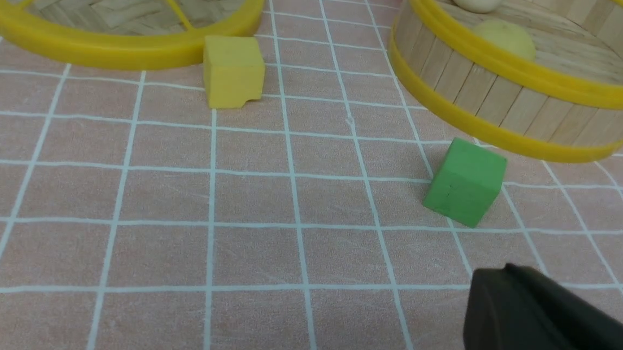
The image puts the spot at (x=511, y=83) at a depth of 0.35 meters.
Of the spot at (x=488, y=201) and the spot at (x=377, y=83), the camera is closer to the spot at (x=488, y=201).
The spot at (x=373, y=342) is at a depth of 0.25 meters.
From where the picture was taken, the spot at (x=459, y=135) is about 0.39 meters away.
From where the picture was taken, the spot at (x=426, y=114) is about 0.40 meters away.
